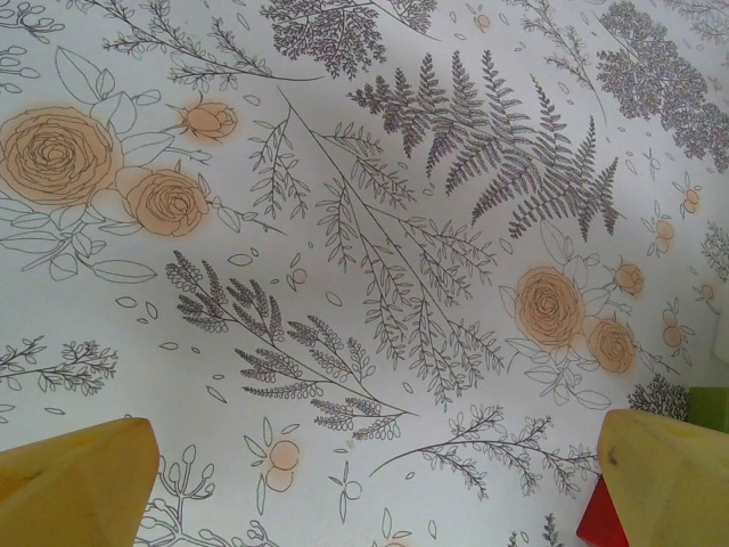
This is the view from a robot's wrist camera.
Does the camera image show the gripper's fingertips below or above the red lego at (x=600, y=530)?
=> In the camera image, the gripper's fingertips are above the red lego at (x=600, y=530).
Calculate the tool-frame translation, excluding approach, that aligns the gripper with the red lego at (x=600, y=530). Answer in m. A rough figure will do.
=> The gripper should go 0.10m to the right and 0.11m down.
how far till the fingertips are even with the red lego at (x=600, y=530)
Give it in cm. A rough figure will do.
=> 5cm more.
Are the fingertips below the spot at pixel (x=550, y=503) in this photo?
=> No.
